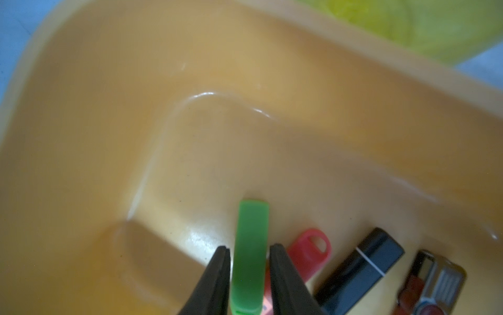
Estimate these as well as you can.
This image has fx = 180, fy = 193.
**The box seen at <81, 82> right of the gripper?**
no

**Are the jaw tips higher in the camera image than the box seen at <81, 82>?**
no

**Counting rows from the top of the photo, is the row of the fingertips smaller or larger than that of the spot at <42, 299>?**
smaller

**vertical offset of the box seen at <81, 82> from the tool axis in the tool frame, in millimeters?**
up by 80 millimeters

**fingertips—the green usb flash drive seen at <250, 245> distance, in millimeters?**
7 millimeters

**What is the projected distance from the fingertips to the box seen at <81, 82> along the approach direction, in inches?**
0.6 inches

